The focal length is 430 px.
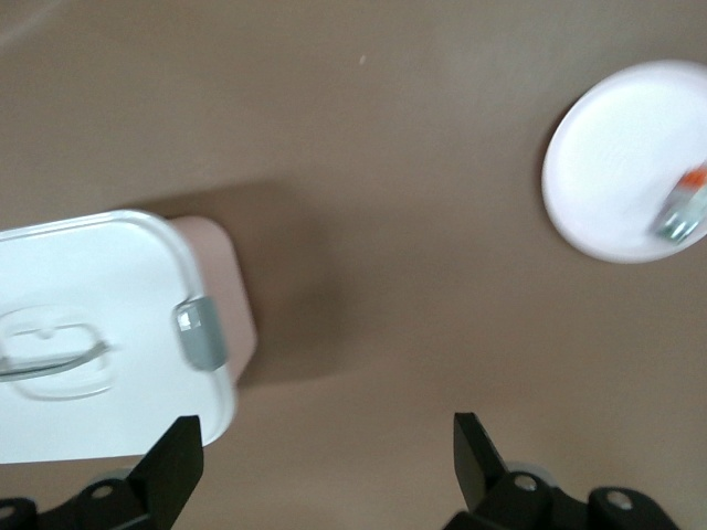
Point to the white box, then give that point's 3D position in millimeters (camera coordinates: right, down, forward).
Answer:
(99,331), at (-236, 60, 392)

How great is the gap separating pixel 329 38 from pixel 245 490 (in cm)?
59.9

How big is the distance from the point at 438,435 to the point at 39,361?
1.474 ft

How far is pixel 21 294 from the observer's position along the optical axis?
38.8cm

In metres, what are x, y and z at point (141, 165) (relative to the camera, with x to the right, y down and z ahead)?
(-0.255, -0.121, 0.506)

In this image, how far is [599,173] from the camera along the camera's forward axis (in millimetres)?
434

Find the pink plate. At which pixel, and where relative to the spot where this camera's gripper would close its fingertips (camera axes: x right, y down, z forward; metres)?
(618,166), offset (0.277, -0.162, 0.266)

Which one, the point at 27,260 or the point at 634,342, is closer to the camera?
the point at 27,260

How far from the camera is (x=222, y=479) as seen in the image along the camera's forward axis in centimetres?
61.1

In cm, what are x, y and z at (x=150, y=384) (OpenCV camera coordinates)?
(-19.3, 11.1, 40.0)

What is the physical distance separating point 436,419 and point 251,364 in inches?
9.73

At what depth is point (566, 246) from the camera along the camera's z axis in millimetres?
461

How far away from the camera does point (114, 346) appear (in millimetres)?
394

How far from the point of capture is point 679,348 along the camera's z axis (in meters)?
0.473

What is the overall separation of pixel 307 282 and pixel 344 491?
30.2 centimetres

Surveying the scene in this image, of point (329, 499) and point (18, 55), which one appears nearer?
point (18, 55)

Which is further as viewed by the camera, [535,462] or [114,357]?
[535,462]

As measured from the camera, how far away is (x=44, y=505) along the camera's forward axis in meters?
0.677

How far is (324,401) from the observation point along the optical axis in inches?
21.82
